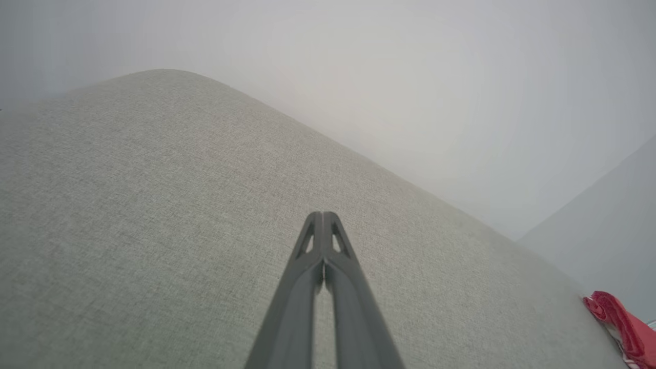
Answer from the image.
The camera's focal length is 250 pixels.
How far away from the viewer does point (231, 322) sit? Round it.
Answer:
16 centimetres
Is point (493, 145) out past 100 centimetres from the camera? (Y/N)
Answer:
N
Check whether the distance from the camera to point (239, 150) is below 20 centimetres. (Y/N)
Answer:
N
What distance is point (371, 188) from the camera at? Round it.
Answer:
32 centimetres
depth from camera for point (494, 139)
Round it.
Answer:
62 centimetres
